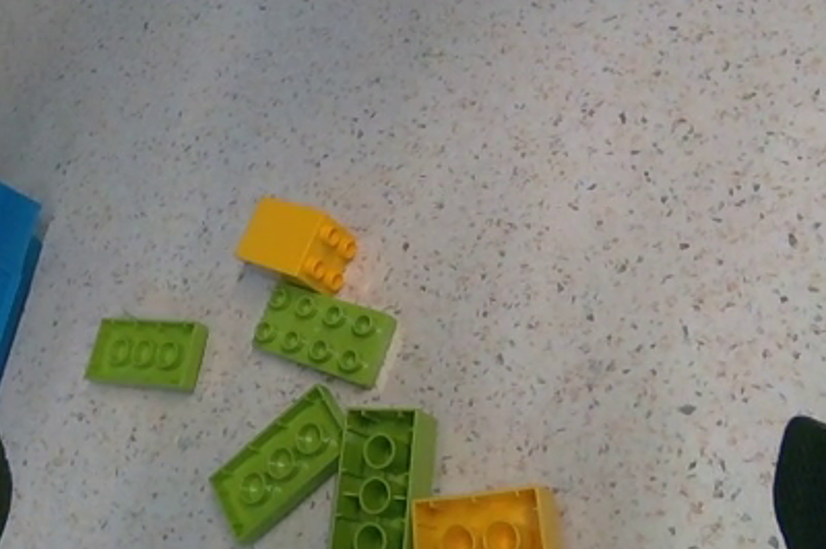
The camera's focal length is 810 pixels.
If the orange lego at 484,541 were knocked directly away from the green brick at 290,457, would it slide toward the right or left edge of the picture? right
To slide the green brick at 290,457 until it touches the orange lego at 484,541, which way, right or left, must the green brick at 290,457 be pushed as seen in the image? right
